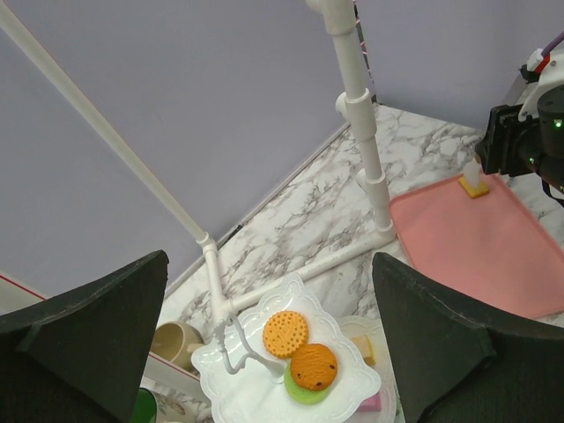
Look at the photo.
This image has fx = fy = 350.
**In the direction the gripper is pointing, how far off is the orange biscuit near (286, 330)? Report lengths in inches. Tell me briefly.**
Approximately 2 inches.

